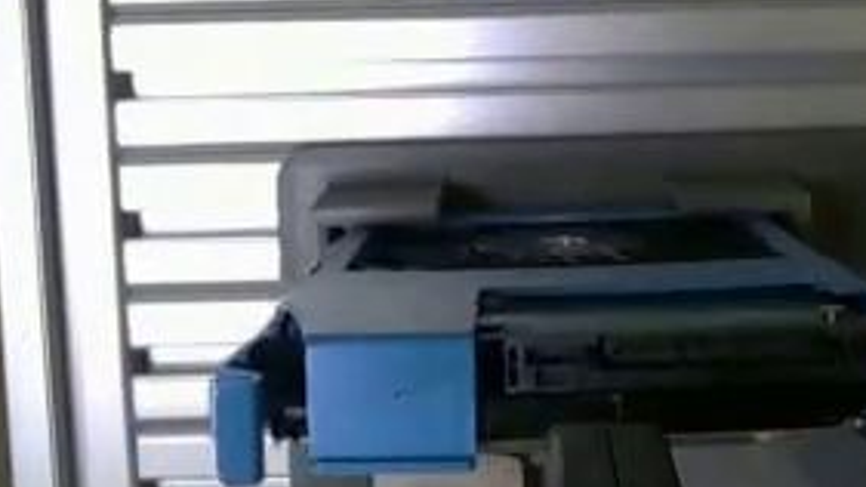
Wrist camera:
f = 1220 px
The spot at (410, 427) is 6.4 inches above the work surface.
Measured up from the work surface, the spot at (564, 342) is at 6.1 inches.
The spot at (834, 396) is 6.2 inches above the work surface.
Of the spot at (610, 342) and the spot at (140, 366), the spot at (610, 342) is higher.
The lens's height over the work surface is 13.5 inches.
